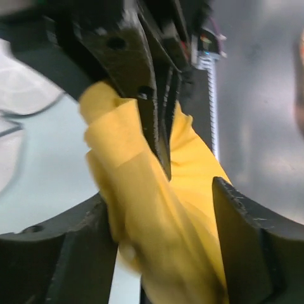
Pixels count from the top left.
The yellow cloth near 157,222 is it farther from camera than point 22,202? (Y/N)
N.
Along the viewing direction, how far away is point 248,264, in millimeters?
About 79 millimeters.
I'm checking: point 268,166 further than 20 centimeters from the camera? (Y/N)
Y.
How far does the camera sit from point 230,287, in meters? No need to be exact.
About 0.10 meters.
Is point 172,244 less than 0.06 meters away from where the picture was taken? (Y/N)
N.
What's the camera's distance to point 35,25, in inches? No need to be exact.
About 4 inches.
